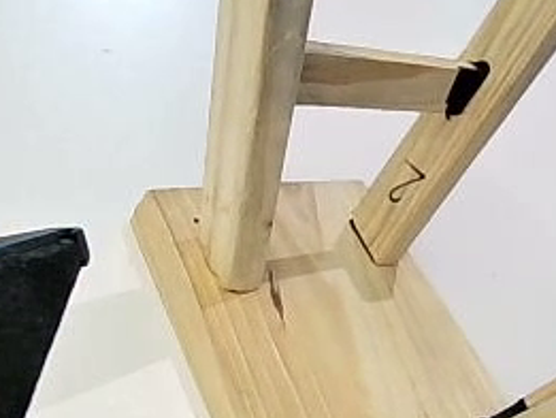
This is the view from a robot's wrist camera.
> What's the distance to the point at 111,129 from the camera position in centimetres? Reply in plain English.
The depth is 39.2 centimetres.
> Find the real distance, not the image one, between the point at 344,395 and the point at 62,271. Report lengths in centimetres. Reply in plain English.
Close to 20.6 centimetres.
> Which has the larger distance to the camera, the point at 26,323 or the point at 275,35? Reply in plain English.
That would be the point at 275,35.
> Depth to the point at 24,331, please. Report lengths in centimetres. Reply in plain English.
It's 9.3 centimetres away.
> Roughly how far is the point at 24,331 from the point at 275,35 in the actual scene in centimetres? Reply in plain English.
approx 14.5 centimetres
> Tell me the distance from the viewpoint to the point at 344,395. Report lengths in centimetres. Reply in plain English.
The point at 344,395 sits about 28.5 centimetres away.
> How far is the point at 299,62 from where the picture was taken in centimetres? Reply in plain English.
The camera is 22.7 centimetres from the point at 299,62.
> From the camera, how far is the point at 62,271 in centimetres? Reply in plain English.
Looks like 10.1 centimetres.
